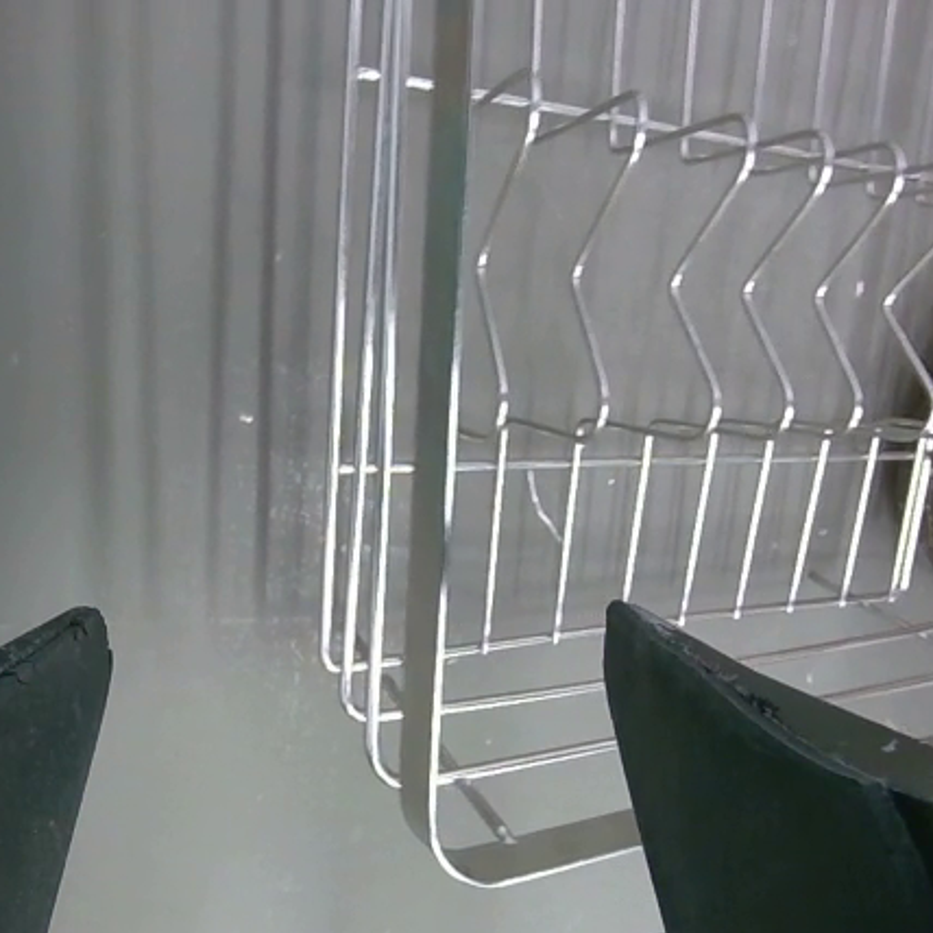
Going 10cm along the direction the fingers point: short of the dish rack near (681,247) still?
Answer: yes
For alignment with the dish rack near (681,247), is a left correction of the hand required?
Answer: no
